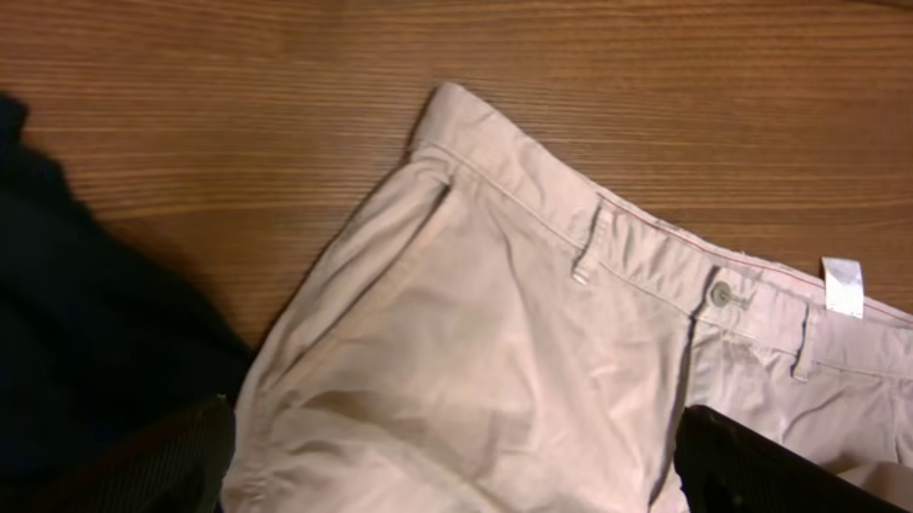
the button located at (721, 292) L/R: right
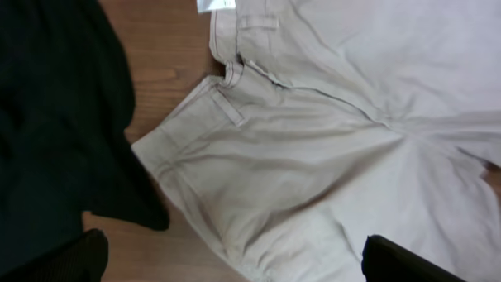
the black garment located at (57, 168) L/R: left
